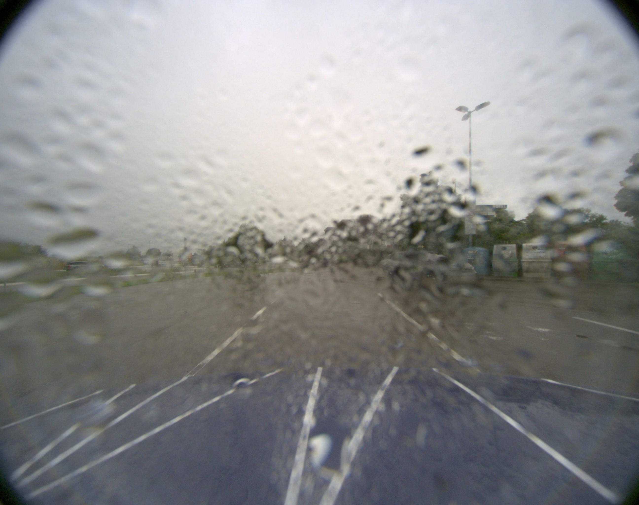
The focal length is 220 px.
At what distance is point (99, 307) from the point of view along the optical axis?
7345mm

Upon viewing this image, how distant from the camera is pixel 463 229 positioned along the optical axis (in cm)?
1670

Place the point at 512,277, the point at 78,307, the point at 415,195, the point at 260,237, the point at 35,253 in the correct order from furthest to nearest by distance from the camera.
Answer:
1. the point at 35,253
2. the point at 260,237
3. the point at 415,195
4. the point at 512,277
5. the point at 78,307

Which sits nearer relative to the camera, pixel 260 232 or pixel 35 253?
pixel 260 232

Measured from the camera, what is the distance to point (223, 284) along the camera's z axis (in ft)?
41.6

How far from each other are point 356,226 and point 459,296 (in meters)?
57.7

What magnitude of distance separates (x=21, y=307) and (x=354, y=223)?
6344 cm

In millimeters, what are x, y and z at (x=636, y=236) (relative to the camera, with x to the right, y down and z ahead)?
(11997, -719, 8534)

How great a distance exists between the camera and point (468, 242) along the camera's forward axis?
39.6 m

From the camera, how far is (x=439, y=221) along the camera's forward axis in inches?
594

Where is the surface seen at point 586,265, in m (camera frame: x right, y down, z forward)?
(11.22, 0.46, 9.46)

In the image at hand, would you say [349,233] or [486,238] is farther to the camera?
[349,233]

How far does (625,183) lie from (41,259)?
6791 centimetres

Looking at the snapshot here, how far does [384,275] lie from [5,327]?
1273 centimetres

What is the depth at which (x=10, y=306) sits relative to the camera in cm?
750

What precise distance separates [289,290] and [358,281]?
14.7 feet

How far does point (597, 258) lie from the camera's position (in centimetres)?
923

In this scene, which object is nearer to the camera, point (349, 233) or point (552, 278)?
point (552, 278)

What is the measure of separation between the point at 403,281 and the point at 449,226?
7.51 meters

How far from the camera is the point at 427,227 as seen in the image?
1636cm

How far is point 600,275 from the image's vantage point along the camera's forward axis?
928cm

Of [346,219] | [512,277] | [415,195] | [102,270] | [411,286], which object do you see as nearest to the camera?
[411,286]

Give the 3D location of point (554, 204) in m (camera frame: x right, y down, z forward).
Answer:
(43.97, -9.54, 42.17)
